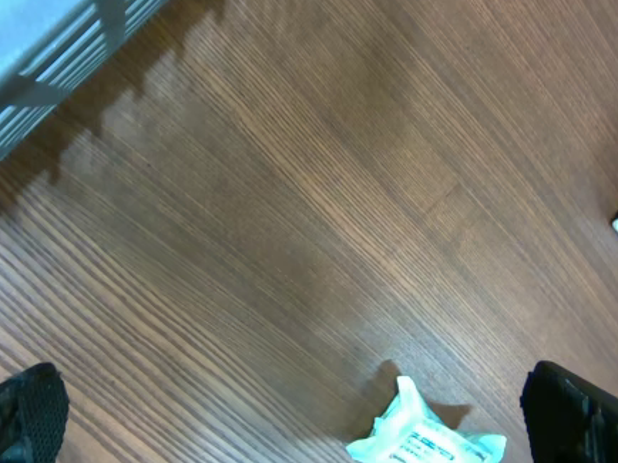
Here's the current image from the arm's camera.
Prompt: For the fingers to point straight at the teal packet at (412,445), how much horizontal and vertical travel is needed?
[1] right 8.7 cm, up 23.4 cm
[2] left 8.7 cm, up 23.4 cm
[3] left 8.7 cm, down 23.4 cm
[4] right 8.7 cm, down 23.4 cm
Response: 4

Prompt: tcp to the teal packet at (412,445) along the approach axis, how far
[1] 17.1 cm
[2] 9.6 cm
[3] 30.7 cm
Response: 1

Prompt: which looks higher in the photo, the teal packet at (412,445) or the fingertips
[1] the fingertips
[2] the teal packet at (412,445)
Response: 1

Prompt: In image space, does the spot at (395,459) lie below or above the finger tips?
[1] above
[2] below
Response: 2

